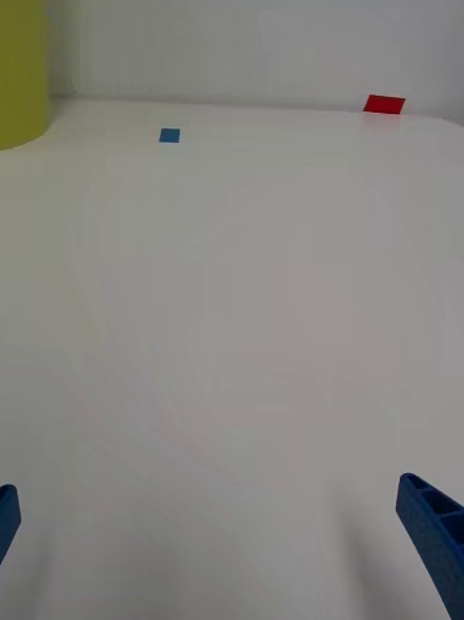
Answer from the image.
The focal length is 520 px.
<question>The spot at (x=151, y=302) to the spot at (x=93, y=597), how far in centimeters? A rough figure will do. Write numbers in words.</question>
<answer>Seventeen centimetres.</answer>
<question>distance camera the spot at (x=93, y=597)
I need it in centimeters. A rough figure will do. Write numbers in words.</question>
<answer>Sixteen centimetres.</answer>
<question>Ranking the spot at (x=298, y=273) and the spot at (x=294, y=16) by distance from the camera, which comes out farther?</question>
<answer>The spot at (x=294, y=16).</answer>
<question>what depth is the spot at (x=108, y=247) at
I need it in centimeters. A rough figure will do. Write numbers in words.</question>
<answer>Thirty-four centimetres.</answer>
<question>How much distance separates the camera from the spot at (x=70, y=307) in centimeters? A rough figure will do. Write numbers in words.</question>
<answer>Twenty-eight centimetres.</answer>
<question>Need to know the nearer one: the spot at (x=136, y=493) or the spot at (x=151, y=302).</question>
<answer>The spot at (x=136, y=493).</answer>
